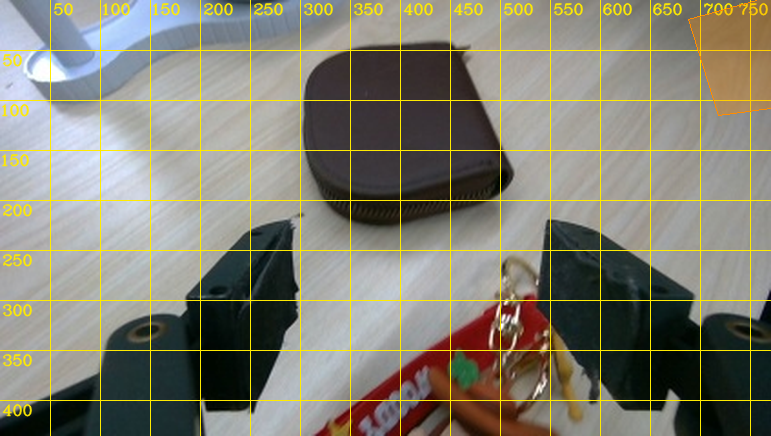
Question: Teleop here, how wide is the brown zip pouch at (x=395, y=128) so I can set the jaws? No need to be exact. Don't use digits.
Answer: nine centimetres

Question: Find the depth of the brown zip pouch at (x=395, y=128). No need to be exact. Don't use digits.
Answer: eighteen centimetres

